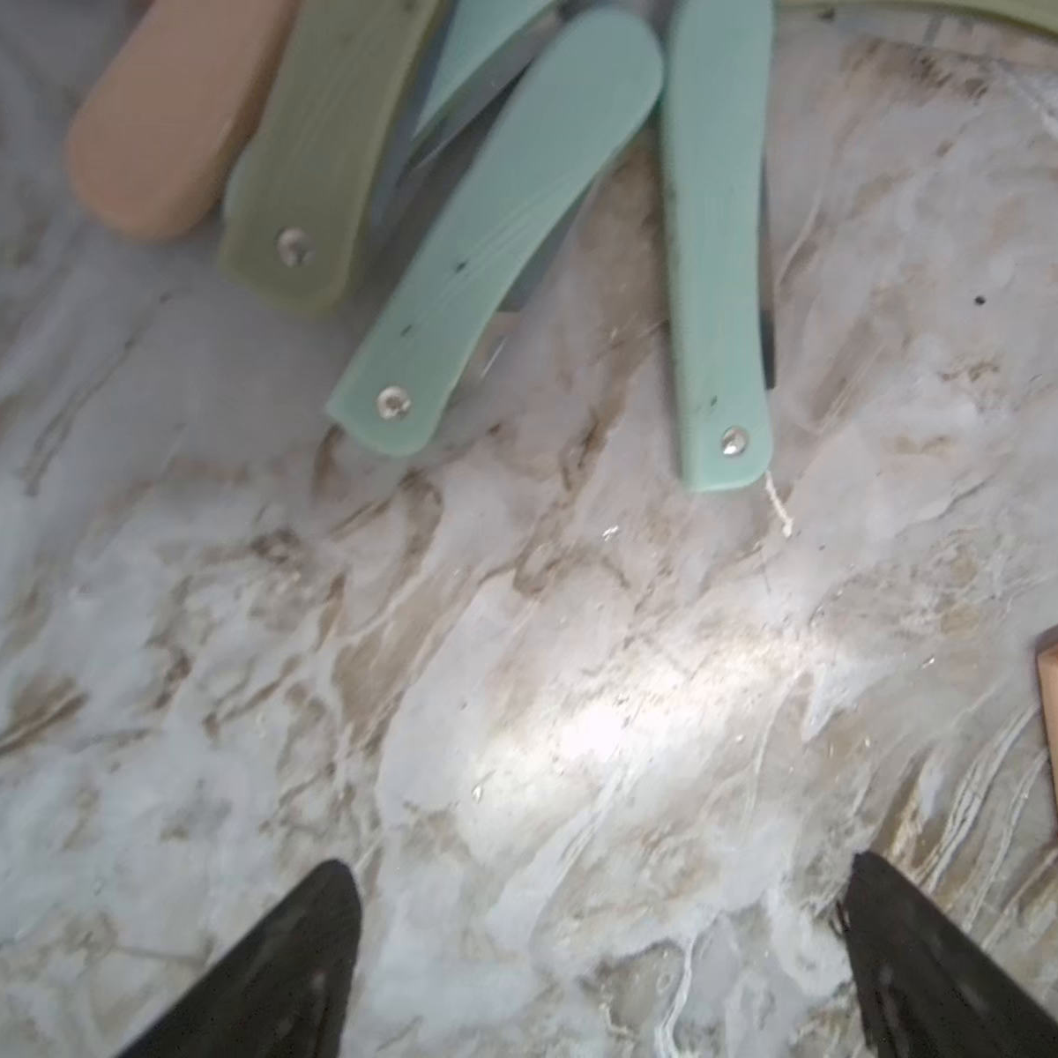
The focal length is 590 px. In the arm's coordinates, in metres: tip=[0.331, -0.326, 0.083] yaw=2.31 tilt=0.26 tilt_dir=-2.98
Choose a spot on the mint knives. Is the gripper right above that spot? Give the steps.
Mint knives: at (497, 238)
Spot straight below the gripper: (565, 683)
Gap right in the picture: about -0.013 m
Gap up in the picture: about 0.100 m
Picture right, in the arm's axes = (cos(yaw), sin(yaw)) = (cos(2.31), sin(2.31)) = (-0.674, 0.739)
Picture up, in the arm's axes = (-sin(yaw), cos(yaw)) = (-0.739, -0.674)
Move = gap right * picture right + gap up * picture up = -0.013 * (-0.674, 0.739) + 0.100 * (-0.739, -0.674) = (-0.065, -0.077) m
Target = tip + move = (0.331, -0.326) + (-0.065, -0.077) = (0.266, -0.403) m
Distance to move = sqrt((-0.065)^2 + (-0.077)^2) = 0.101 m
Lined up (within 0.02 m)? 0.101 >= 0.02, so no
